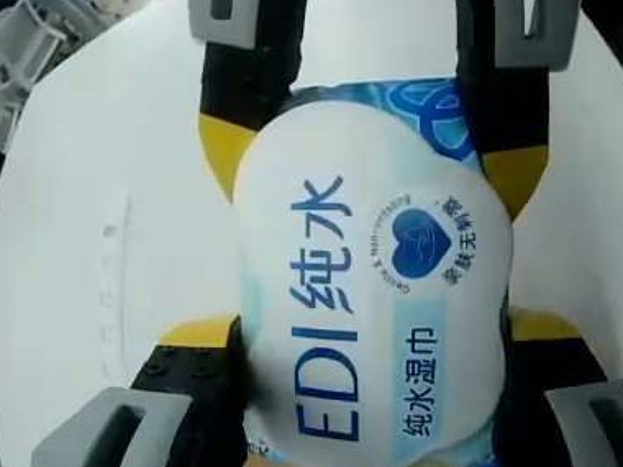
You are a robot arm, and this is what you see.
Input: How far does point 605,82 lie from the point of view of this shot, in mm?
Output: 216 mm.
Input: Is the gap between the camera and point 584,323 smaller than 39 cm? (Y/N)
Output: Y.
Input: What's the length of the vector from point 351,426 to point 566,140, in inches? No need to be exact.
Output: 11 in.
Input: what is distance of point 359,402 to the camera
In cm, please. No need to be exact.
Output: 8 cm.
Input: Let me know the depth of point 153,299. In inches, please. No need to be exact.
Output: 13 in.
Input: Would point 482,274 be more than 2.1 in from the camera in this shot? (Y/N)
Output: Y.
